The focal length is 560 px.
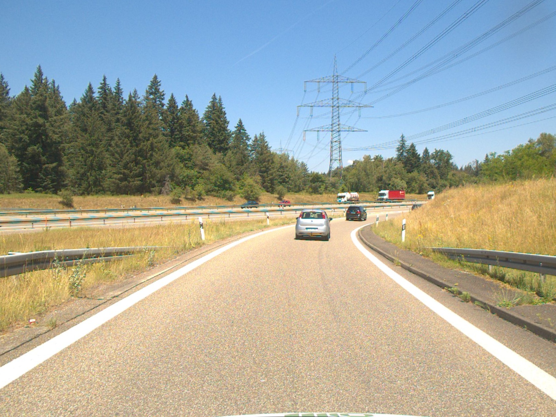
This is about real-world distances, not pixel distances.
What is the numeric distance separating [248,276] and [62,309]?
520 centimetres

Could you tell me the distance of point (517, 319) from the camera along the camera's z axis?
7957mm

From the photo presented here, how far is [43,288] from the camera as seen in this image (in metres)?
8.89

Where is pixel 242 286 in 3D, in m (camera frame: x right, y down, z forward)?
(-0.70, 1.48, 11.13)

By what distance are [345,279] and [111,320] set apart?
6212 mm

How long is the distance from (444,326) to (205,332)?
3254 mm

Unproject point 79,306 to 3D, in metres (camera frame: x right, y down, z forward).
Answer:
(-3.04, 1.43, 8.73)

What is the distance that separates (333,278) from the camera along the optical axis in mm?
12549

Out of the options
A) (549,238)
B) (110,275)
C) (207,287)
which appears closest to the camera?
(207,287)

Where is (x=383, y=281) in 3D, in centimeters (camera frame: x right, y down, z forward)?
(231, 154, 1229)

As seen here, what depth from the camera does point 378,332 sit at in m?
7.31

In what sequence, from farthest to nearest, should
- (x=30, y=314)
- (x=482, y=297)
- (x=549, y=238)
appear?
(x=549, y=238) → (x=482, y=297) → (x=30, y=314)

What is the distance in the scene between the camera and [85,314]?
8.09 m

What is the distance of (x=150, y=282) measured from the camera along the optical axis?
449 inches

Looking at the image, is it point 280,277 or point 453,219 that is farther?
point 453,219

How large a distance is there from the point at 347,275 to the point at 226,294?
13.5ft

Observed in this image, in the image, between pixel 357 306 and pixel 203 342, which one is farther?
pixel 357 306

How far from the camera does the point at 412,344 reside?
655 centimetres

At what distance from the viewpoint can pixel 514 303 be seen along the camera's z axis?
8.73 meters

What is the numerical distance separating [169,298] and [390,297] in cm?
390

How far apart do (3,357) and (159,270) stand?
8083mm

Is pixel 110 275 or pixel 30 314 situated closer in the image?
pixel 30 314

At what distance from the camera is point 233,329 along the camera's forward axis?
7.24m
